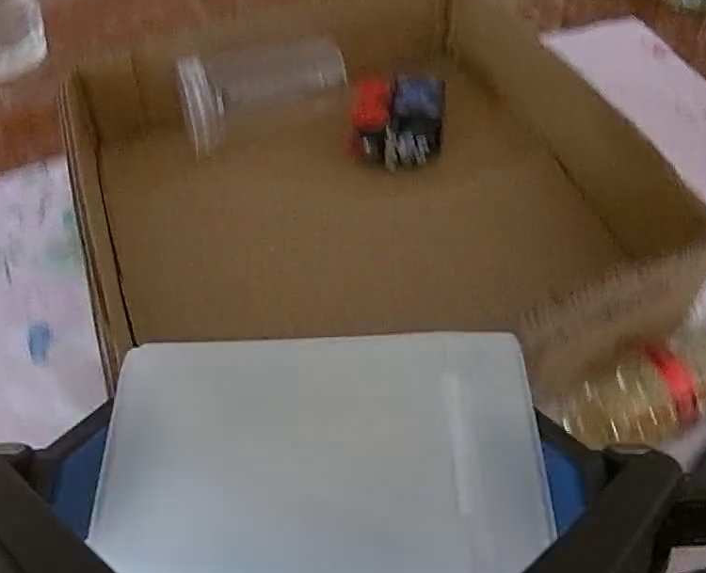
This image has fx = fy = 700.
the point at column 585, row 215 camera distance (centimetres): 35.4
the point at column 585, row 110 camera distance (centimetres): 33.8
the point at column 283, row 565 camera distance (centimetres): 10.7
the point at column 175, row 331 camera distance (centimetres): 31.2
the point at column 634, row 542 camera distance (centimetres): 7.4
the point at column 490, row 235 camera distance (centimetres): 34.8
